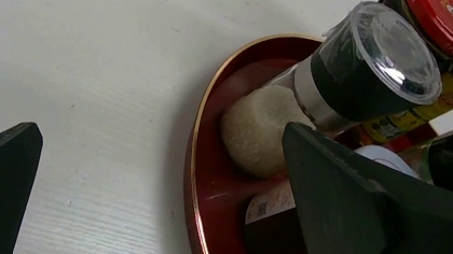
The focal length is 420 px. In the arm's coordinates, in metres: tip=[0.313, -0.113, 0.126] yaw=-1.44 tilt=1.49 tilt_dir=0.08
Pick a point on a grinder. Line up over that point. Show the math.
Grinder: at (375, 64)
Where the gripper would land: (65, 216)
Gap right in the image ≈ 0.104 m
Gap up in the image ≈ 0.051 m
Image right, in the arm's axes = (cos(yaw), sin(yaw)) = (cos(-1.44), sin(-1.44)) = (0.130, -0.991)
Image up, in the arm's axes = (-sin(yaw), cos(yaw)) = (0.991, 0.130)
Move = gap right * image right + gap up * image up = 0.104 * (0.130, -0.991) + 0.051 * (0.991, 0.130) = (0.064, -0.096) m
New position = tip + move = (0.313, -0.113) + (0.064, -0.096) = (0.377, -0.209) m
Length of the move = sqrt(0.064^2 + (-0.096)^2) = 0.115 m
Lined up before moving (within 0.02 m)? 0.115 >= 0.02, so no
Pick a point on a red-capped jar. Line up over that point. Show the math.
Red-capped jar: at (444, 15)
Where the gripper would land: (65, 216)
Gap right in the image ≈ 0.180 m
Gap up in the image ≈ 0.110 m
Image right, in the arm's axes = (cos(yaw), sin(yaw)) = (cos(-1.44), sin(-1.44)) = (0.130, -0.991)
Image up, in the arm's axes = (-sin(yaw), cos(yaw)) = (0.991, 0.130)
Move = gap right * image right + gap up * image up = 0.180 * (0.130, -0.991) + 0.110 * (0.991, 0.130) = (0.132, -0.164) m
New position = tip + move = (0.313, -0.113) + (0.132, -0.164) = (0.445, -0.277) m
Length of the move = sqrt(0.132^2 + (-0.164)^2) = 0.211 m
Lined up before moving (within 0.02 m)? 0.211 >= 0.02, so no
